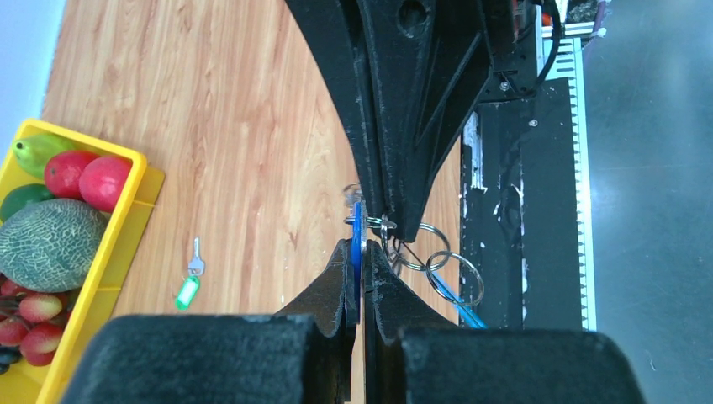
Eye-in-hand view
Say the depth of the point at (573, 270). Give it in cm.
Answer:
The camera is 36.9 cm from the point at (573, 270).
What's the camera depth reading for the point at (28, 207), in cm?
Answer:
44.3 cm.
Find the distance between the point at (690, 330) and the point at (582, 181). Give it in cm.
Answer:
Straight line: 16.7 cm.
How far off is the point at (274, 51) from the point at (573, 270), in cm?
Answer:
That's roughly 47.3 cm.
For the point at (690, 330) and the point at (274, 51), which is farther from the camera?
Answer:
The point at (274, 51) is the more distant one.
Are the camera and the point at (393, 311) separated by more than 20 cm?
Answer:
no
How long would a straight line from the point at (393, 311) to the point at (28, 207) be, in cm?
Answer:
That's roughly 55.5 cm.
